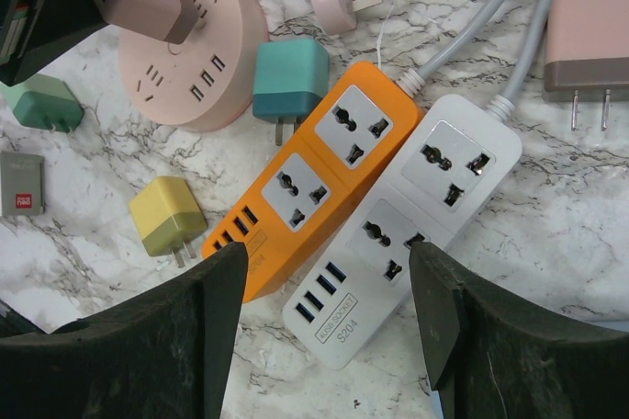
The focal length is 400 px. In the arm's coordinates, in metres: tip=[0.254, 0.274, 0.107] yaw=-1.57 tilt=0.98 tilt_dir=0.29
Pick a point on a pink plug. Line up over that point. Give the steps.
Pink plug: at (143, 5)
Spot straight below the gripper: (381, 240)
Offset right in the picture ≈ -0.107 m
Offset up in the picture ≈ 0.121 m
Picture right, in the arm's axes = (cos(yaw), sin(yaw)) = (cos(-1.57), sin(-1.57)) = (0.001, -1.000)
Picture up, in the arm's axes = (-sin(yaw), cos(yaw)) = (1.000, 0.001)
Move = offset right × picture right + offset up × picture up = -0.107 × (0.001, -1.000) + 0.121 × (1.000, 0.001) = (0.121, 0.107) m
Goal = tip + move = (0.254, 0.274) + (0.121, 0.107) = (0.375, 0.381) m
Distance to move = √(0.121² + 0.107²) = 0.162 m
Lined up to begin with (within 0.02 m)? 0.162 ≥ 0.02, so no
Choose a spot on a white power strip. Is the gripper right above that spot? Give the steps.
White power strip: at (405, 217)
Spot straight below the gripper: (381, 240)
Offset right in the picture ≈ 0.013 m
Offset up in the picture ≈ 0.012 m
Picture right, in the arm's axes = (cos(yaw), sin(yaw)) = (cos(-1.57), sin(-1.57)) = (0.001, -1.000)
Picture up, in the arm's axes = (-sin(yaw), cos(yaw)) = (1.000, 0.001)
Move = offset right × picture right + offset up × picture up = 0.013 × (0.001, -1.000) + 0.012 × (1.000, 0.001) = (0.012, -0.013) m
Goal = tip + move = (0.254, 0.274) + (0.012, -0.013) = (0.266, 0.261) m
Distance to move = √(0.012² + (-0.013)²) = 0.018 m
Lined up (within 0.02 m)? 0.018 < 0.02, so yes
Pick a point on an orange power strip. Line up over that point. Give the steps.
Orange power strip: at (313, 175)
Spot straight below the gripper: (381, 240)
Offset right in the picture ≈ -0.038 m
Offset up in the picture ≈ 0.035 m
Picture right, in the arm's axes = (cos(yaw), sin(yaw)) = (cos(-1.57), sin(-1.57)) = (0.001, -1.000)
Picture up, in the arm's axes = (-sin(yaw), cos(yaw)) = (1.000, 0.001)
Move = offset right × picture right + offset up × picture up = -0.038 × (0.001, -1.000) + 0.035 × (1.000, 0.001) = (0.035, 0.038) m
Goal = tip + move = (0.254, 0.274) + (0.035, 0.038) = (0.289, 0.312) m
Distance to move = √(0.035² + 0.038²) = 0.052 m
Lined up to begin with (within 0.02 m)? 0.052 ≥ 0.02, so no
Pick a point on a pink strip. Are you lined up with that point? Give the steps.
Pink strip: at (189, 70)
Spot straight below the gripper: (381, 240)
Offset right in the picture ≈ -0.127 m
Offset up in the picture ≈ 0.108 m
Picture right, in the arm's axes = (cos(yaw), sin(yaw)) = (cos(-1.57), sin(-1.57)) = (0.001, -1.000)
Picture up, in the arm's axes = (-sin(yaw), cos(yaw)) = (1.000, 0.001)
Move = offset right × picture right + offset up × picture up = -0.127 × (0.001, -1.000) + 0.108 × (1.000, 0.001) = (0.108, 0.127) m
Goal = tip + move = (0.254, 0.274) + (0.108, 0.127) = (0.362, 0.401) m
Distance to move = √(0.108² + 0.127²) = 0.167 m
Lined up (within 0.02 m)? 0.167 ≥ 0.02, so no
